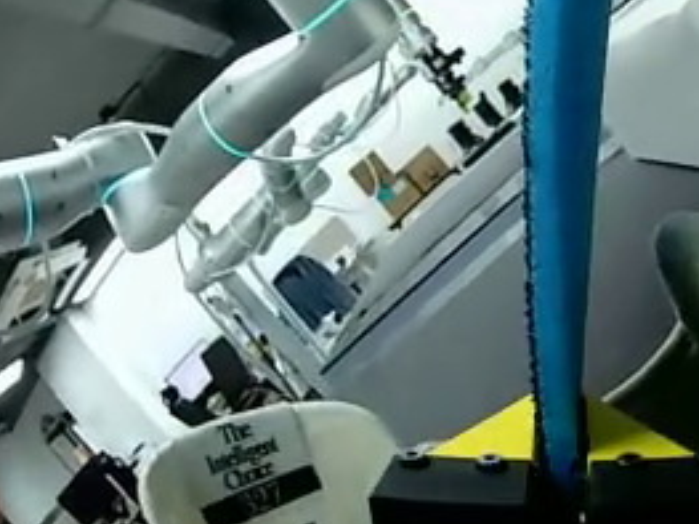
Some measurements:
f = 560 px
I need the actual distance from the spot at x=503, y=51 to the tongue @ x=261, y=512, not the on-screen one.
My estimate is 394.1 centimetres.
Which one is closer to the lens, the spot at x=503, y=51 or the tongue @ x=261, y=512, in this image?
The nearer one is the tongue @ x=261, y=512.
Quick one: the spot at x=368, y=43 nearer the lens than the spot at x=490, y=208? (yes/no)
Yes.
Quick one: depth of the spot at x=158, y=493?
Close to 12.9 centimetres.
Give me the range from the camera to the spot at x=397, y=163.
I'd estimate 456.0 centimetres.
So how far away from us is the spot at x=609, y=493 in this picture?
That's 7.3 centimetres.
